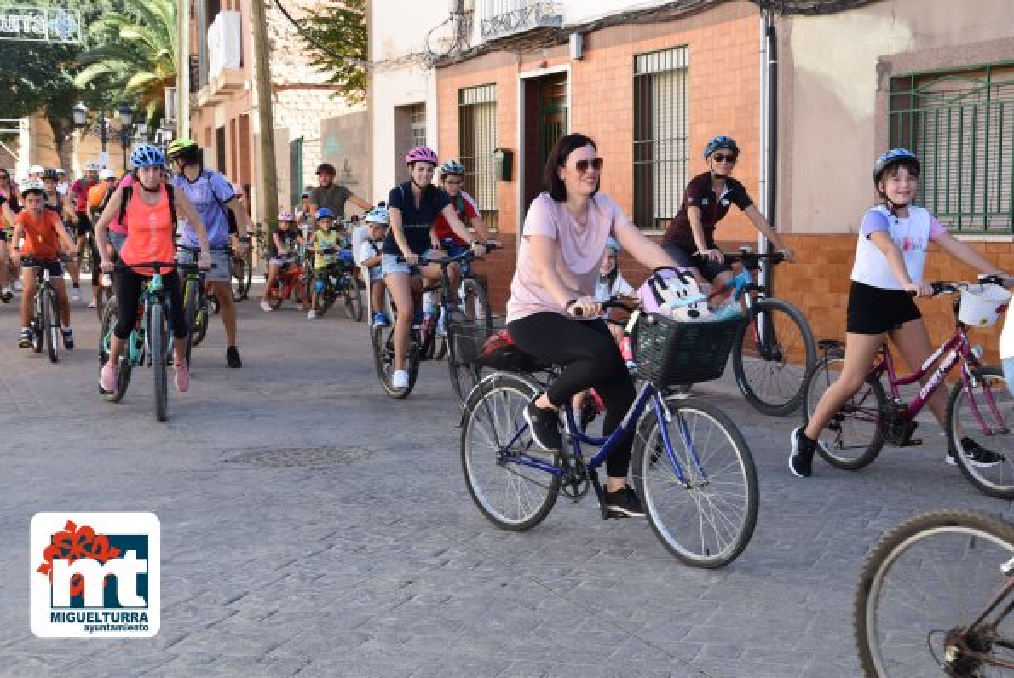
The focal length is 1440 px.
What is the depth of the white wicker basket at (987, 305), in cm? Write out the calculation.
Endpoints: (959, 301), (1008, 300)
True size ≈ 23.4 cm
Size in pixels = √((1008 - 959)² + (301 - 300)²) = 49 px
Distance from the camera = focal length · true size / size in pixels = 1440 · 23.4 / 49 = 687.7 cm
